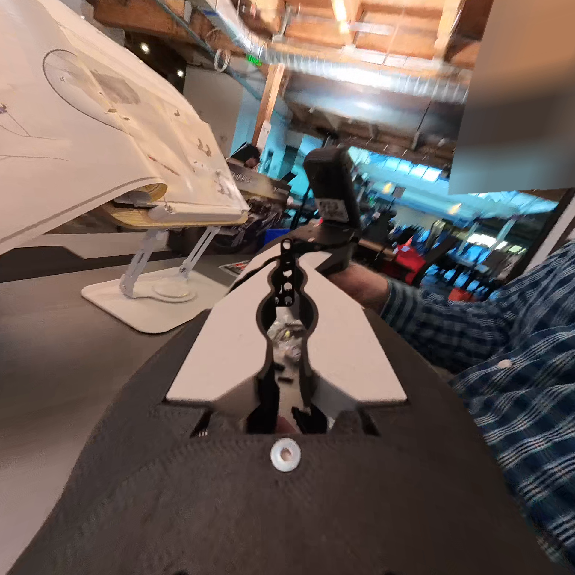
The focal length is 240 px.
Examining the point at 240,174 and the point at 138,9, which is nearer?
the point at 240,174

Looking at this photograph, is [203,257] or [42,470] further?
[203,257]

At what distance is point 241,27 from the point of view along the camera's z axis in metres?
3.408

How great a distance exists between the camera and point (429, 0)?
2.896 meters

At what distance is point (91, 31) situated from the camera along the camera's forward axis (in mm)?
349

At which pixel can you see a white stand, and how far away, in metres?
[149, 305], 0.401 metres

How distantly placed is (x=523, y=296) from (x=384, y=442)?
0.393 meters

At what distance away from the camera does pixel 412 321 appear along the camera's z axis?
0.330 m

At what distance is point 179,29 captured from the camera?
14.742ft

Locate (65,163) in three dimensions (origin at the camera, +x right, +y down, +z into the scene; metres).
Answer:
(-0.182, -0.102, 0.198)

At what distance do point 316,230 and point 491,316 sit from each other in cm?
28.6

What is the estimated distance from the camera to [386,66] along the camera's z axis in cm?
322.3

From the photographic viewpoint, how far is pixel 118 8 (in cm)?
446.1

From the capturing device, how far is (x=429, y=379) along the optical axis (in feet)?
0.225

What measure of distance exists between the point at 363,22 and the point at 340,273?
5027mm

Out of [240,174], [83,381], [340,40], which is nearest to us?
[83,381]

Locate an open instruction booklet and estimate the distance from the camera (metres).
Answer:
(108, 124), 0.226 metres

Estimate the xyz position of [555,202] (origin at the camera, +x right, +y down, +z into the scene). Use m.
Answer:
(4.783, -1.521, 4.307)

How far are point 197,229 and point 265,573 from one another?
2.244 feet

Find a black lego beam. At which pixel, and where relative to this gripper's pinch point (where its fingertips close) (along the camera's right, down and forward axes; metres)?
[284,290], offset (-0.002, 0.017, -0.019)
